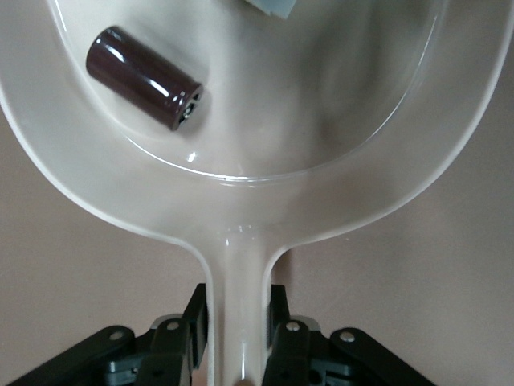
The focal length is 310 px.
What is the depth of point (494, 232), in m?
0.194
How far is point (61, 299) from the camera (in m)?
0.228
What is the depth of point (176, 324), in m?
0.118
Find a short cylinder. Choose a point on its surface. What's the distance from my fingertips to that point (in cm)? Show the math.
Where the fingertips would meet: at (239, 314), depth ≈ 16.4 cm
Short cylinder: at (131, 68), depth ≈ 15.4 cm
Ahead = object depth - fingertip depth = 15.4 - 16.4 = -1.0 cm
Right of the fingertips ≈ -5.4 cm
Down from the fingertips ≈ -12.6 cm
Straight-line distance = sqrt(ahead^2 + right^2 + down^2) = sqrt((-1.0)^2 + (-5.4)^2 + (-12.6)^2) = 13.7 cm
